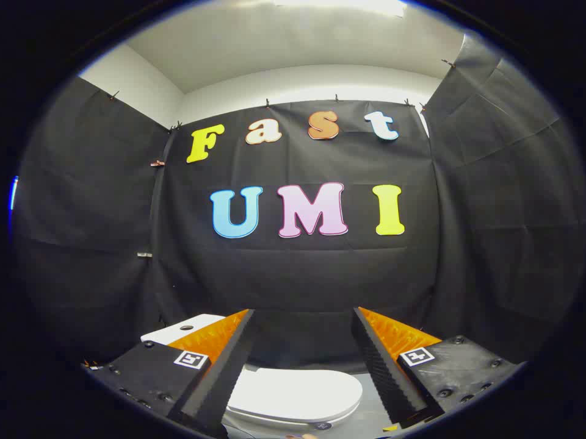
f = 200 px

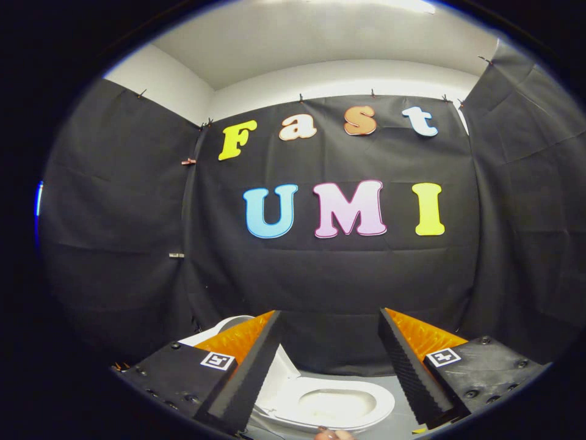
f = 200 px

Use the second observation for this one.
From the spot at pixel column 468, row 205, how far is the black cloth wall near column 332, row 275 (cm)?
It's about 76.2 cm.
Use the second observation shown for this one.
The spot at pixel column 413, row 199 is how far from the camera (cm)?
About 78.0 cm from the camera.
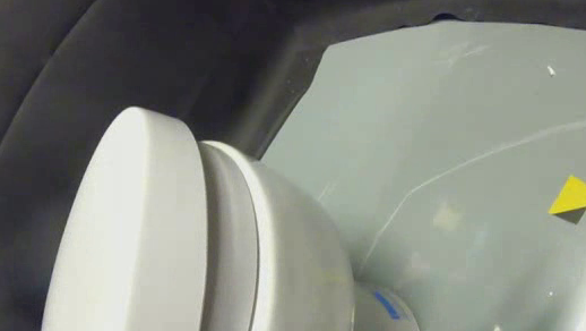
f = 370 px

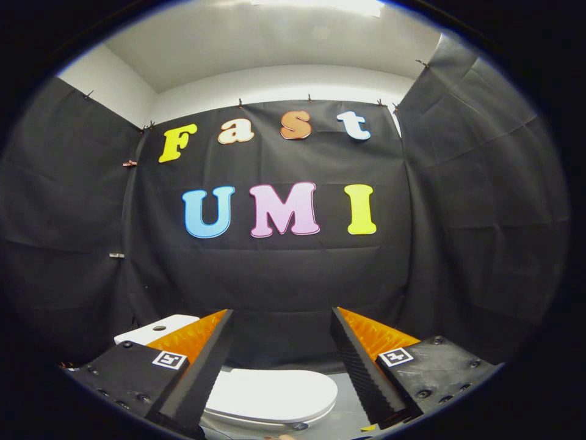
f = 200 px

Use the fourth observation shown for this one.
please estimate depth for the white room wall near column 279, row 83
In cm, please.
I'd say 126.9 cm.
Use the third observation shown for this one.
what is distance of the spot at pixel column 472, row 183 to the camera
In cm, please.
Somewhere near 35.1 cm.
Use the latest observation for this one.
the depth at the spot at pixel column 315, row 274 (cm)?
Roughly 85.3 cm from the viewpoint.
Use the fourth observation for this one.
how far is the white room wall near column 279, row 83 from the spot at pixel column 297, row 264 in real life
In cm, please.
It comes to 157.5 cm.
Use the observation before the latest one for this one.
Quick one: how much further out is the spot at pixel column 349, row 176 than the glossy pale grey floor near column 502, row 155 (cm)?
15.0 cm, approximately.
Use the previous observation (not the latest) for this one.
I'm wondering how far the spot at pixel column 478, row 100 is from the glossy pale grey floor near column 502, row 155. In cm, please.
9.4 cm or so.
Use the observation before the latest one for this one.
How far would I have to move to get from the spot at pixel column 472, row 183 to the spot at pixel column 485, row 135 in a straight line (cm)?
Approximately 6.7 cm.
